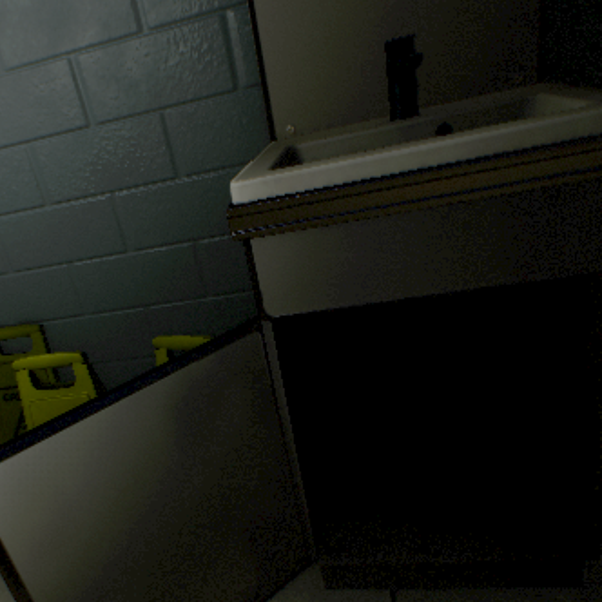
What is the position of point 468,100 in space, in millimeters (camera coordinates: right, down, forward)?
(346, -411, 1401)

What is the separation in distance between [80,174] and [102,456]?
98cm

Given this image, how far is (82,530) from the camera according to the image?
87 centimetres

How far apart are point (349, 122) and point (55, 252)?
2.95 feet

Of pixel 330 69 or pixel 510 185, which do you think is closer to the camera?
pixel 510 185

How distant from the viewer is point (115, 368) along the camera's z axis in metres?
1.81

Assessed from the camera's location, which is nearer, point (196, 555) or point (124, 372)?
point (196, 555)

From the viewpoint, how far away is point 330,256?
1017mm

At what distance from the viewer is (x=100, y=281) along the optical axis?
1715mm

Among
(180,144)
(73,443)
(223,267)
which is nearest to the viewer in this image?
(73,443)

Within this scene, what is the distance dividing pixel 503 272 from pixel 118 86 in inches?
42.0

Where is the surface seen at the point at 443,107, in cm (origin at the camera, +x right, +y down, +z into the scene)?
(29, -39, 137)

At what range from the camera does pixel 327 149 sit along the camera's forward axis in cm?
130

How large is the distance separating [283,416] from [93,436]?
0.42 m

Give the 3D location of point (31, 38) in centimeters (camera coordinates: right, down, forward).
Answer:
(-68, -64, 151)

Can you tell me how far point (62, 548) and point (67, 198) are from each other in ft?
3.53

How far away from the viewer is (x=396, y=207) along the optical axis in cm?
93

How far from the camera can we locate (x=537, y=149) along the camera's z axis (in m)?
0.89

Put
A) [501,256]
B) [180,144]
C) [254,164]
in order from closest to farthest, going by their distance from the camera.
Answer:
[501,256]
[254,164]
[180,144]

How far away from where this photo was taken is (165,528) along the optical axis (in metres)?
0.99

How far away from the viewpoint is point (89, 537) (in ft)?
2.89

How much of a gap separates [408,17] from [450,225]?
653mm

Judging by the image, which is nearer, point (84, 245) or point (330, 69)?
point (330, 69)
